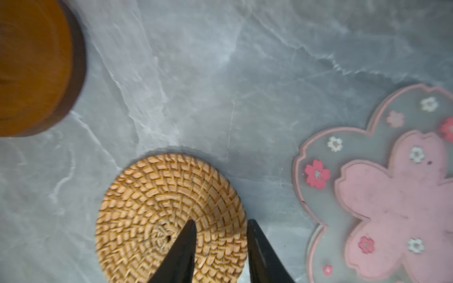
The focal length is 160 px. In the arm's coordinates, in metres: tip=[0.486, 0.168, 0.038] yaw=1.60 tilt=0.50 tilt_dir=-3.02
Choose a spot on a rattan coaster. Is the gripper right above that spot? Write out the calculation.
Rattan coaster: pixel (170, 189)
Where the gripper would land: (223, 217)
Gap right in the image ≈ -0.039 m
Gap up in the image ≈ 0.017 m
Image right, in the arm's axes = (cos(yaw), sin(yaw)) = (cos(1.60), sin(1.60)) = (-0.029, 1.000)
Image up, in the arm's axes = (-sin(yaw), cos(yaw)) = (-1.000, -0.029)
Move = gap right × image right + gap up × image up = -0.039 × (-0.029, 1.000) + 0.017 × (-1.000, -0.029) = (-0.016, -0.039) m
New position = tip + move = (0.486, 0.168) + (-0.016, -0.039) = (0.470, 0.129) m
Distance to move = √((-0.016)² + (-0.039)²) = 0.042 m
Lined up (within 0.02 m)? 0.042 ≥ 0.02, so no
